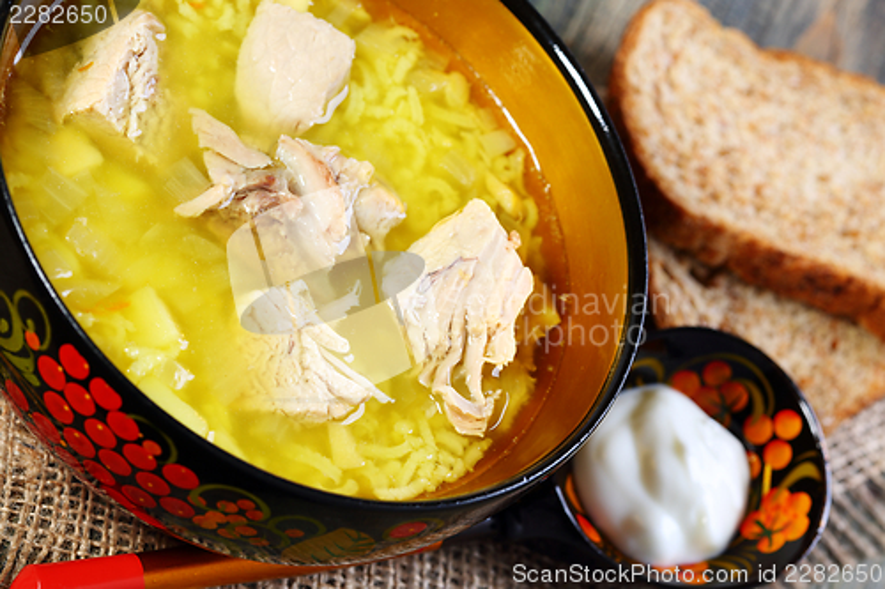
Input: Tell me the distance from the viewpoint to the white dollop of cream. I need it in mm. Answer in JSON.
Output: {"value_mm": 259}
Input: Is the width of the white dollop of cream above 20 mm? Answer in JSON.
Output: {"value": true}
